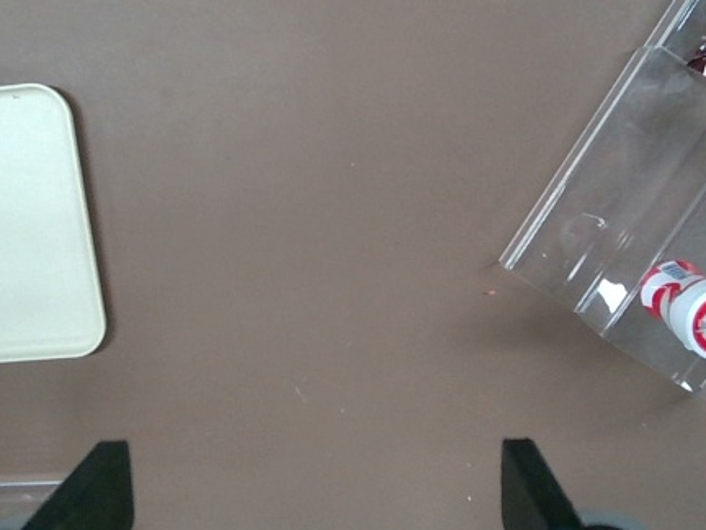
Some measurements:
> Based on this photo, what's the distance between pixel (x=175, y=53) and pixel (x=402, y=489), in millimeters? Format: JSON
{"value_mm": 470}
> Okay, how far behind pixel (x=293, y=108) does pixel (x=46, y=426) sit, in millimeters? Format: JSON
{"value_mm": 98}
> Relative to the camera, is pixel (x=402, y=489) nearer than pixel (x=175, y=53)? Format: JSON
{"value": false}
